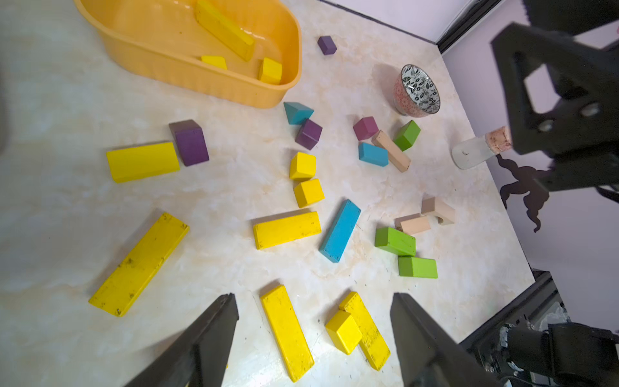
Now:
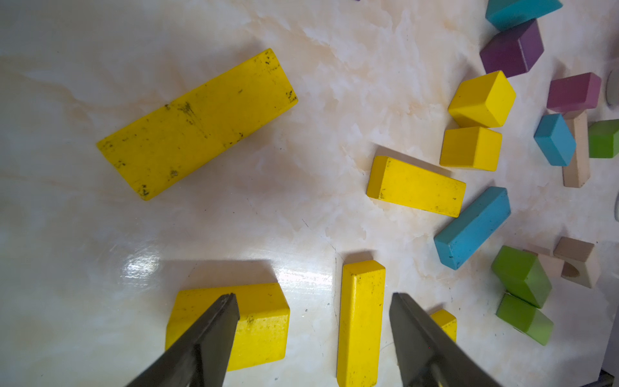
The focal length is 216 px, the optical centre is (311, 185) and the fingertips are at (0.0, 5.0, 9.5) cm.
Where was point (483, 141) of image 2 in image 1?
[306, 188]
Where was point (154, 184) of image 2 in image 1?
[122, 306]
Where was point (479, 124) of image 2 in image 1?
[306, 178]
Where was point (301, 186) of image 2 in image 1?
[212, 265]
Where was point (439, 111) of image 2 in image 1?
[284, 181]
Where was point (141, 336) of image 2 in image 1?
out of view
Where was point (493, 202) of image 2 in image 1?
[343, 210]
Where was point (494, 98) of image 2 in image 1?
[300, 166]
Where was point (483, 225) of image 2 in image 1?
[343, 227]
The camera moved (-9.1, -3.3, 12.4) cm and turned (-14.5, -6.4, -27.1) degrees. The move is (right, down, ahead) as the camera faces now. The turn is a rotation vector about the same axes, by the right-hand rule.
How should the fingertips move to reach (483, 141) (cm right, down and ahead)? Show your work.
Same point in image 1: (306, 188)
Lens distortion: small
Without the rotation = (306, 188) rotated by (14.5, 6.4, 27.1) degrees = (342, 137)
Disparity in x = 342 − 483 = -141 px
Pixels from centre = 342 − 311 = 31 px
Depth = (focal length × move right − pixels from centre × move ahead) / disparity = (216 × (-9.1) − 31 × 12.4) / (-141) = (-1965.6 − 384.4) / (-141) = -2350 / (-141) = 16.7 cm
Right of the camera ≈ 13.3 cm
Down from the camera ≈ -3.2 cm
Offset = (right, down, depth) − fingertips = (13.3, -3.2, 16.7) − (0.0, 5.0, 9.5) = (13.3, -8.2, 7.2) cm
Between the fingers? no
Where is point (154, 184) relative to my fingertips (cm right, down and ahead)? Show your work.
Same point in image 1: (122, 306)
Lens distortion: small, but non-square pixels can throw off triangulation
Depth ≈ 10.0 cm
Right of the camera = (x − centre x) × depth / focal length = (154 − 311) × 10.0 / 216 = -7.3 cm
Down from the camera = (y − centre y) × depth / focal length = (184 − 185) × 10.0 / 216 = 0.0 cm
Offset = (right, down, depth) − fingertips = (-7.3, 0.0, 10.0) − (0.0, 5.0, 9.5) = (-7.3, -5.0, 0.5) cm
Between the fingers? no
